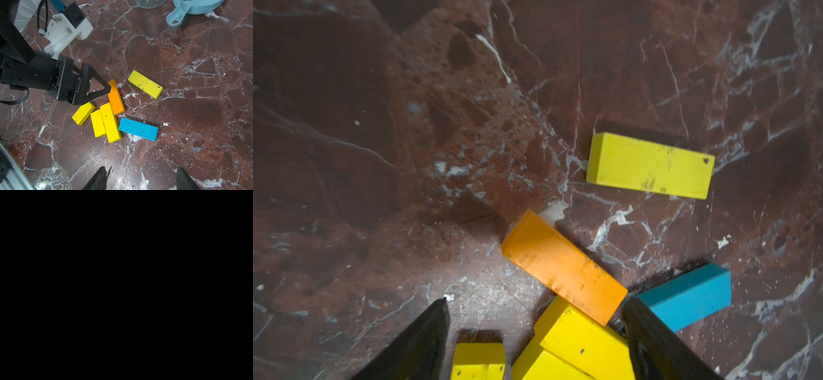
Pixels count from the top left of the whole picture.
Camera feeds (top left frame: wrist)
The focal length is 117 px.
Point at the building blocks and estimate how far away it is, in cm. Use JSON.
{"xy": [110, 122], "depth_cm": 28.7}
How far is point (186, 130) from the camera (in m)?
0.26
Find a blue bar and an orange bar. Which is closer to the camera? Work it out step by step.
Blue bar: at (138, 128), depth ≈ 26.7 cm
Orange bar: at (116, 97), depth ≈ 30.0 cm
Depths: 26.7 < 30.0
Closer: blue bar
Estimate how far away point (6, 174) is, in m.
0.34
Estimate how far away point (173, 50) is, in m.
0.31
